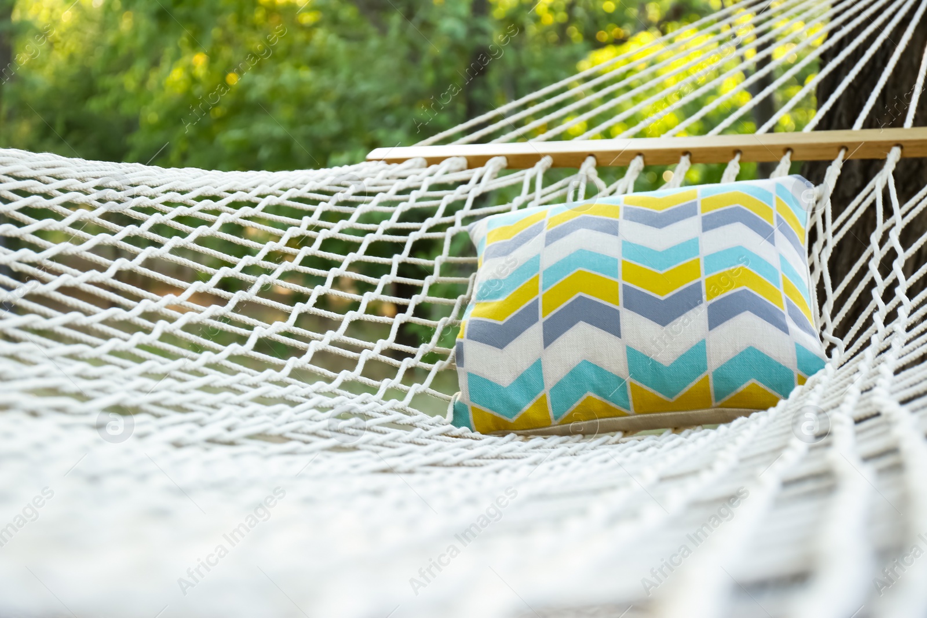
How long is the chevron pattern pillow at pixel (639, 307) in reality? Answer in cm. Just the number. 43.0
